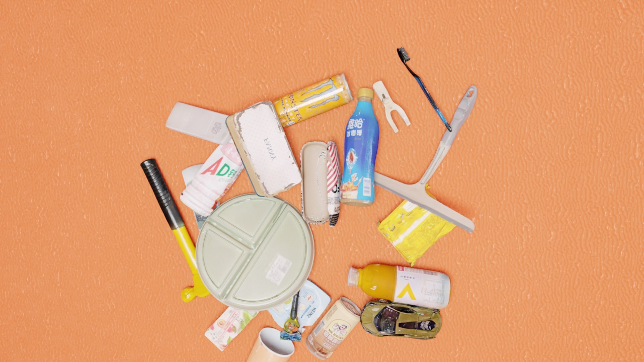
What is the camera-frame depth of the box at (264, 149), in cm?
86.3
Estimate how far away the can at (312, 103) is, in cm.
87.2
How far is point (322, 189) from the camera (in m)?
0.839
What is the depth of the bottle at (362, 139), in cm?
85.4
